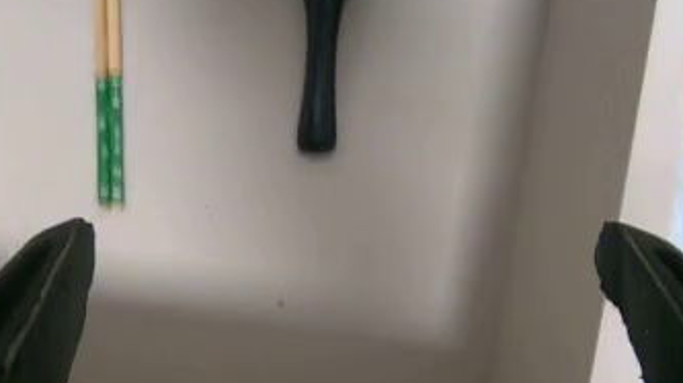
in the picture how much farther away the spot at pixel <177, 365> is than the spot at pixel <597, 31>
I need it in cm. approx. 6.2 centimeters
How far would I have to move to get from the spot at pixel <177, 365> to the spot at pixel <597, 31> in a straight line (cm)? approx. 27.4 centimeters
Now find how far the spot at pixel <567, 76> is from the spot at pixel <267, 283>. I need it in cm. approx. 18.8 centimeters
distance from camera to the spot at pixel <567, 76> (cm)? approx. 33.5 centimeters
Has the spot at pixel <267, 283> got more than 30 centimeters of space between it and the camera? yes
how far away is the spot at pixel <483, 183> from the camera in this shot
I need it in cm. approx. 38.5 centimeters
What is the depth value of the spot at pixel <23, 107> (cm)? approx. 37.4 centimeters
Is the spot at pixel <466, 138> more than 19 centimeters from where the picture was taken? yes
